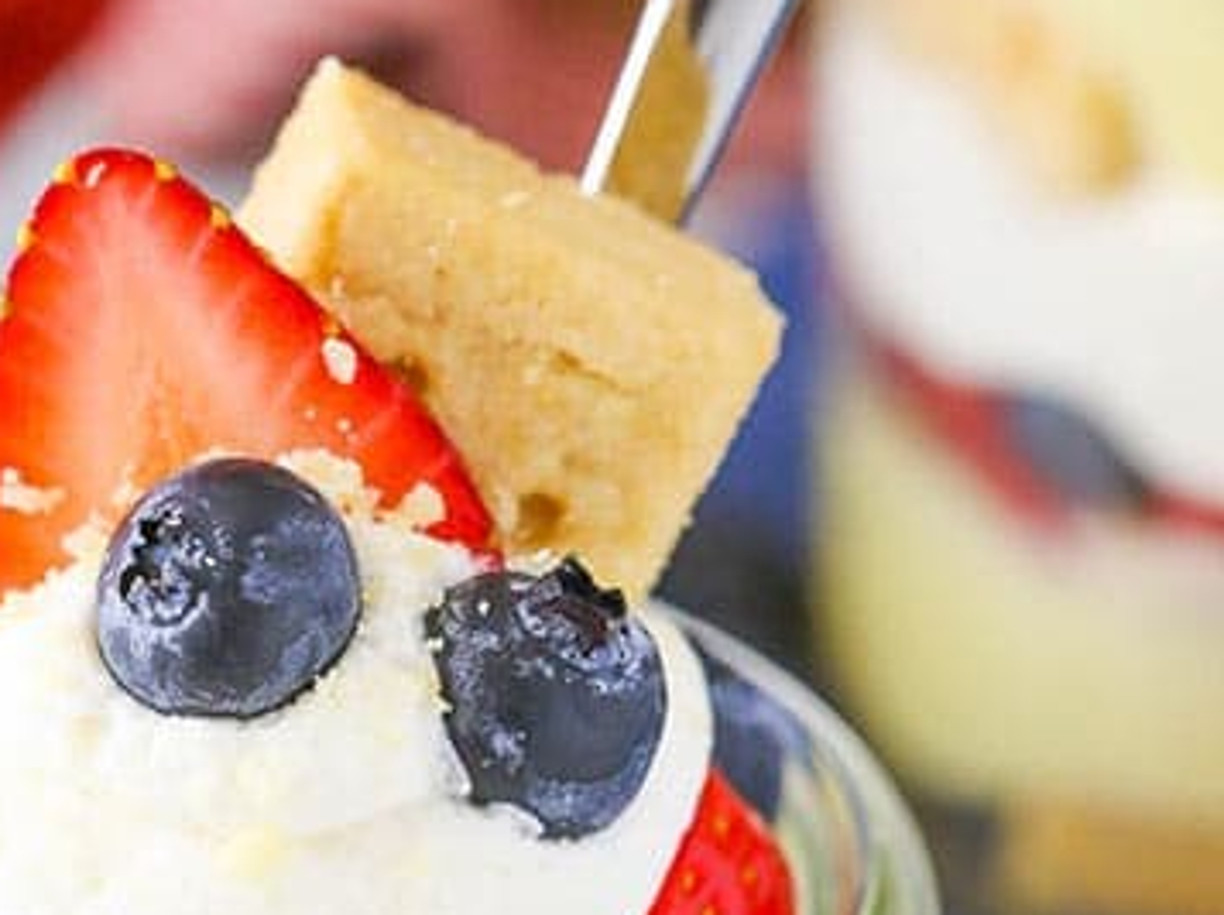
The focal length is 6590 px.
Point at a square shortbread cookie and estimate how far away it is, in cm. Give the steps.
Position in the image: (519, 316)
Edges: (293, 118), (704, 481)
Size in the image = √((704 − 293)² + (481 − 118)²) = 548 px
Real size ≈ 2.7 cm
Distance = focal length × real size / size in the image = 6590 × 2.7 / 548 = 32.5 cm
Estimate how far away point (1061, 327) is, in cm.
43.5
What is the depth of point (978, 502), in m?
0.455
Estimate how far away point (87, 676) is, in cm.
32.0
